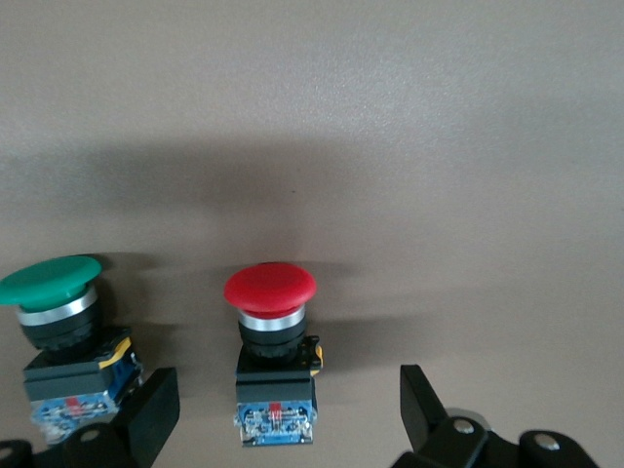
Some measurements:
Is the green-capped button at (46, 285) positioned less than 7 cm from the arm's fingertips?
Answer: no
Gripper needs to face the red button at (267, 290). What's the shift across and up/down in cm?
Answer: left by 0.9, then up by 3.7
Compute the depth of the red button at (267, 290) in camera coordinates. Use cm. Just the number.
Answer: 15.9
